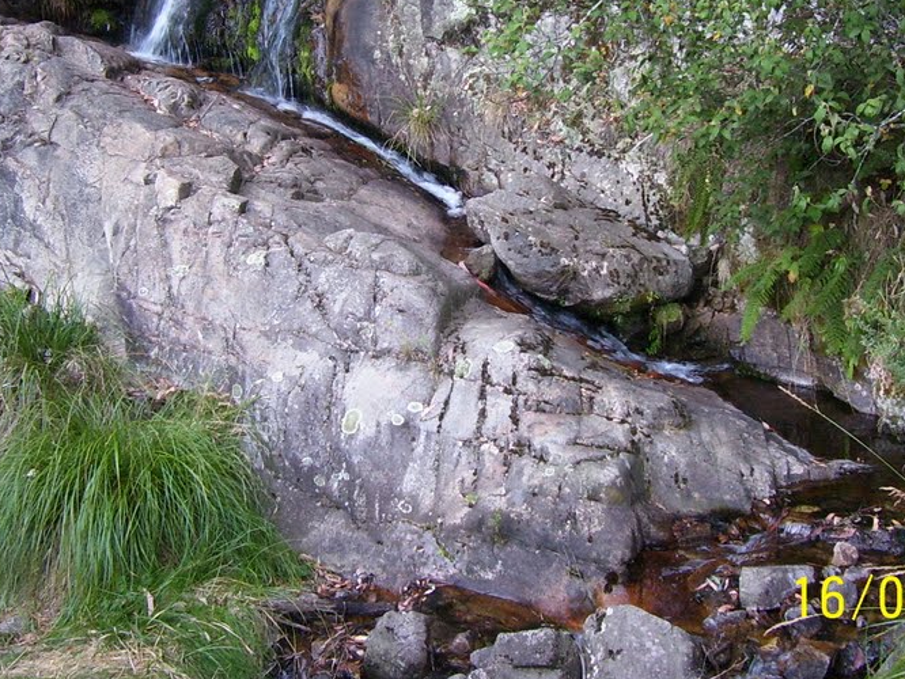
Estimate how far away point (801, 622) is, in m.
4.949
